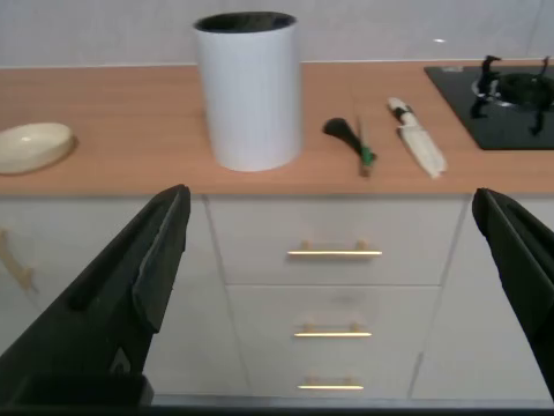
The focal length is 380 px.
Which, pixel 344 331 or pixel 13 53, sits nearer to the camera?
pixel 344 331

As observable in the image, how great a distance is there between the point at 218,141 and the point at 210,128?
0.074 ft

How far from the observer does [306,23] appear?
903 millimetres

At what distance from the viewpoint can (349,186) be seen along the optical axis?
0.513 m

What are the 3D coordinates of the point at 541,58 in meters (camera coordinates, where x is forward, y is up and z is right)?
(0.895, 0.374, 0.663)

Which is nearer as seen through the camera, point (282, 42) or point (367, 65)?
point (282, 42)

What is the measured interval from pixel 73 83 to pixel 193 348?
65.8 centimetres

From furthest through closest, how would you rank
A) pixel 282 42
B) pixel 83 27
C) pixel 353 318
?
pixel 83 27, pixel 353 318, pixel 282 42

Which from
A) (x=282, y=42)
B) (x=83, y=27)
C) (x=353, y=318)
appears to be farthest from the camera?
(x=83, y=27)

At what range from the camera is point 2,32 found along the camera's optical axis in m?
1.006

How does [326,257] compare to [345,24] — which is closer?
[326,257]

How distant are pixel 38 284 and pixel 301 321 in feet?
1.604

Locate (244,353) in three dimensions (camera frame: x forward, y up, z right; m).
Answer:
(0.805, -0.304, -0.066)

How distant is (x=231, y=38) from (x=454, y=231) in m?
0.410

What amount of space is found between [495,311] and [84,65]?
1121 millimetres

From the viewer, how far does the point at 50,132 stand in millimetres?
656

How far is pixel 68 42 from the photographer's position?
39.30 inches

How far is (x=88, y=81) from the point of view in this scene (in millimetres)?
925

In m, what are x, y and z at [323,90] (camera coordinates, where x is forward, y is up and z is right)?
(0.781, 0.242, 0.099)

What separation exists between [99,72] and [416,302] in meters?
0.915

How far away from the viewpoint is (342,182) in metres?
0.514

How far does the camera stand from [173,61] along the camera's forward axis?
99.8 centimetres

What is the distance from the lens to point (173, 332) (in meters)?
0.782
